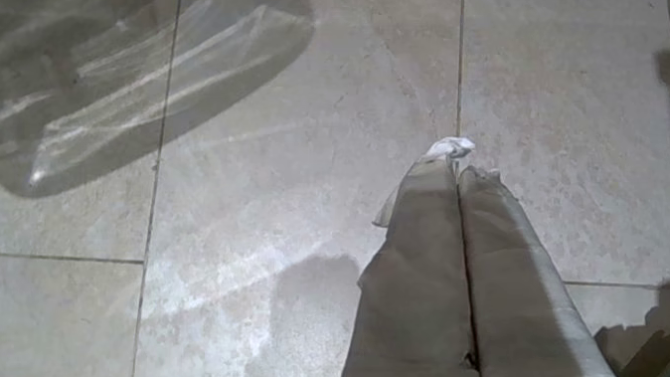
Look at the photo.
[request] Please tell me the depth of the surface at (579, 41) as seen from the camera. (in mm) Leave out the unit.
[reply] 730
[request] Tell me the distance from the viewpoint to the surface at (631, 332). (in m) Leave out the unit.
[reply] 0.652
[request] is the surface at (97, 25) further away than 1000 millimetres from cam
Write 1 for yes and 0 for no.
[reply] 0
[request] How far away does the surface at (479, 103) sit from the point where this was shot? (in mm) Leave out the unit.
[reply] 727
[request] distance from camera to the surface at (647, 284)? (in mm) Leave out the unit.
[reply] 661
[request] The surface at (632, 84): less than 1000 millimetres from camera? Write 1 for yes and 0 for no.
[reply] 1
